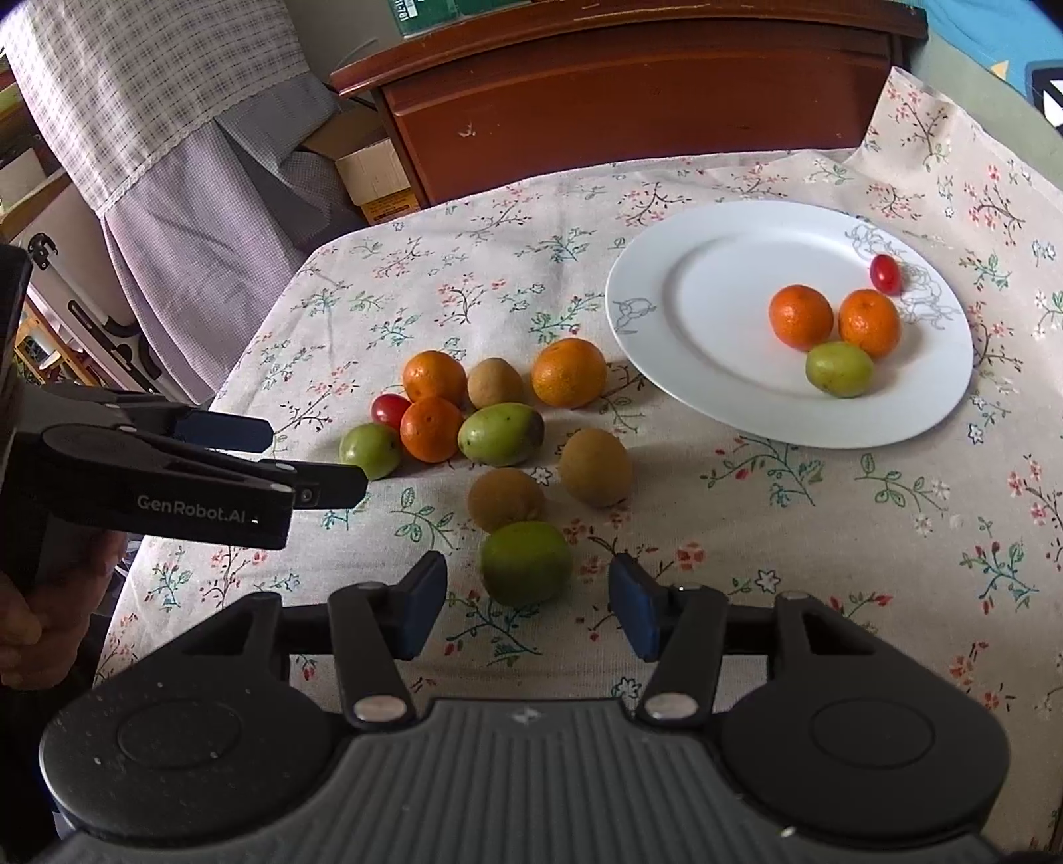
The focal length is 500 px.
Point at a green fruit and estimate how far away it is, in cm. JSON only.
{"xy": [525, 562], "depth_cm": 14.4}
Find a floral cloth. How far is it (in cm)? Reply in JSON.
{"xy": [943, 553], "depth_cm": 13.5}
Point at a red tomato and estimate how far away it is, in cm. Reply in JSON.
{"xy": [389, 406], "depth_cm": 24.2}
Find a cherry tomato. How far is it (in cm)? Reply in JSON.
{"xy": [883, 268], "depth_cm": 20.7}
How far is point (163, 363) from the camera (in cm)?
69.4
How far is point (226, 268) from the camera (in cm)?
53.0
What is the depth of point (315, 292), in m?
0.392
